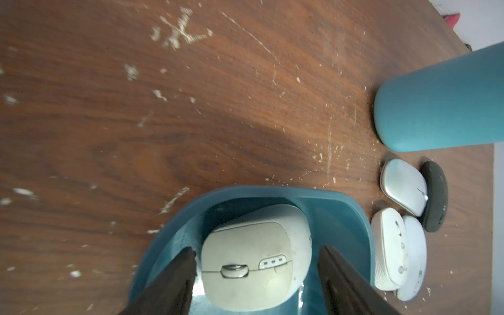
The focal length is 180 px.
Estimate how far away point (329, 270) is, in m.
0.077
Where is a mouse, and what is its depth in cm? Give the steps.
Pixel: (256, 251)
Endpoints: (201, 272), (311, 247)
Size in the image = √((311 - 201)² + (272 - 247)²) = 113 px
Real size ≈ 8.2 cm
Depth = focal length × real size / size in the image = 180 × 8.2 / 113 = 13.1 cm
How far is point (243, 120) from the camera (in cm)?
16.3
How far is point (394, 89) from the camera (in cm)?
21.9
